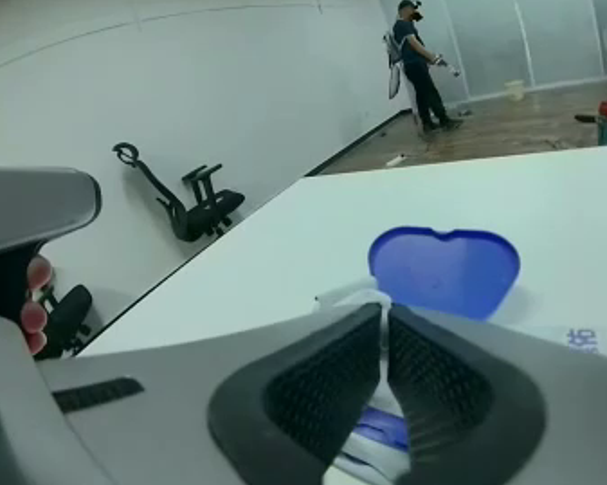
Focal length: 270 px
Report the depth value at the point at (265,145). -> It's roughly 276.8 centimetres from the lens.
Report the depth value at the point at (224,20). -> It's roughly 226.3 centimetres from the lens.
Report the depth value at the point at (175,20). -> It's roughly 200.5 centimetres from the lens.
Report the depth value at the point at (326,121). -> It's roughly 320.7 centimetres from the lens.
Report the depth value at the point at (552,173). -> It's roughly 22.3 centimetres from the lens.
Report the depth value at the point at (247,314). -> It's roughly 30.4 centimetres from the lens.
